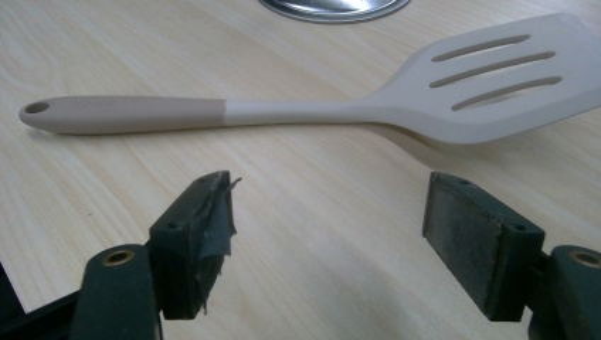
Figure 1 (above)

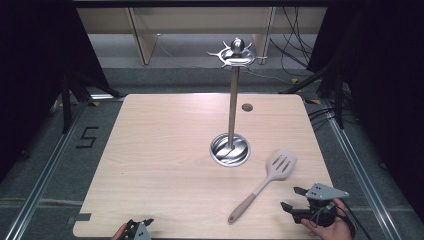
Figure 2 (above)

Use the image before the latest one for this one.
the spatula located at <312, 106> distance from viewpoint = 184 mm
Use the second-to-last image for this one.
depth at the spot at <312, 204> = 158 mm
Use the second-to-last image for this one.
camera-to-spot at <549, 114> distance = 141 mm
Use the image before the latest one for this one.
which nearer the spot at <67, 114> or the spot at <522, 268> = the spot at <522, 268>
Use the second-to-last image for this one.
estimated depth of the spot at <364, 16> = 246 mm
